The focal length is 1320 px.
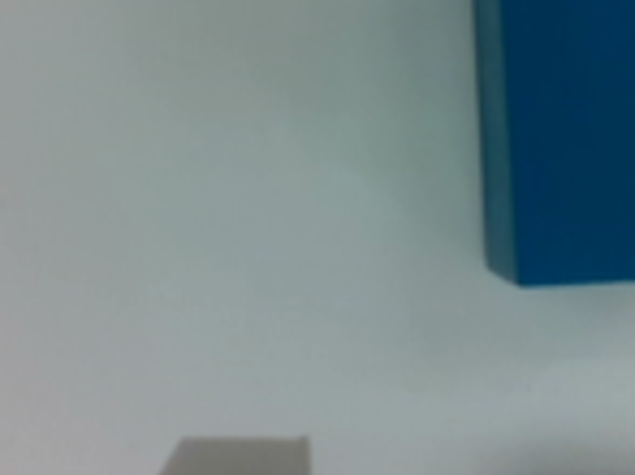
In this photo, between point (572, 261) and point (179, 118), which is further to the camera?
point (179, 118)

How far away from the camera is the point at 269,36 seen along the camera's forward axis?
0.21 metres

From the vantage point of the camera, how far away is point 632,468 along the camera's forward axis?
21.5 centimetres

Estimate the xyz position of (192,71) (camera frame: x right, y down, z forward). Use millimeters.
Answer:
(-20, -27, 213)

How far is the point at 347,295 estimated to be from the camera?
215 mm

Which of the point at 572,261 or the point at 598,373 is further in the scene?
the point at 598,373

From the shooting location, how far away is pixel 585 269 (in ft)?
0.61

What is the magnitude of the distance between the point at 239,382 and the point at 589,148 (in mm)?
70

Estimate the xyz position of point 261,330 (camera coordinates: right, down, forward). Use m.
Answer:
(-0.009, 0.015, 0.216)

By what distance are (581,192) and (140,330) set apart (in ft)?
0.25

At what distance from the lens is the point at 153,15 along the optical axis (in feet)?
0.70

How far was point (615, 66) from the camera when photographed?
0.18 m

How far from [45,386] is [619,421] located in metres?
0.09

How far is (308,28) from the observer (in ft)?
0.69

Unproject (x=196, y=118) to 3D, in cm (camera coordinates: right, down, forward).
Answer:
(-2.0, -1.9, 21.4)

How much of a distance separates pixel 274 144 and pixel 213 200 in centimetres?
1.3

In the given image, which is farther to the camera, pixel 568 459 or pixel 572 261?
pixel 568 459

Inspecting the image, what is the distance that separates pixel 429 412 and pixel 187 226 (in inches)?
1.93

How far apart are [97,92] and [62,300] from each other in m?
0.03

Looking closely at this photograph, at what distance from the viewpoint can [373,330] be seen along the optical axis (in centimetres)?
21.5

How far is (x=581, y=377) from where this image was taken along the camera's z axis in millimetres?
215
